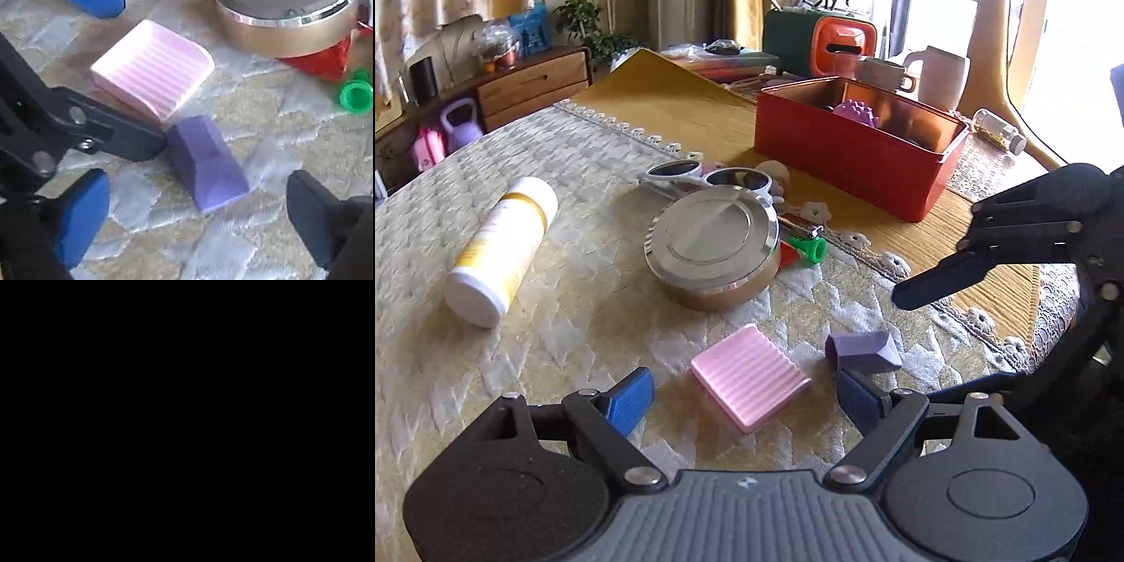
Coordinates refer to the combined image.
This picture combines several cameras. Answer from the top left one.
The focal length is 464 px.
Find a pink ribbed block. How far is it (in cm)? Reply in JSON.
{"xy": [153, 70], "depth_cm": 21.1}
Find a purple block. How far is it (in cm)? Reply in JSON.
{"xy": [209, 163], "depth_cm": 17.4}
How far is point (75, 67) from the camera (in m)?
0.221
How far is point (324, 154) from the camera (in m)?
0.193
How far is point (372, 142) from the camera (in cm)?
19.7
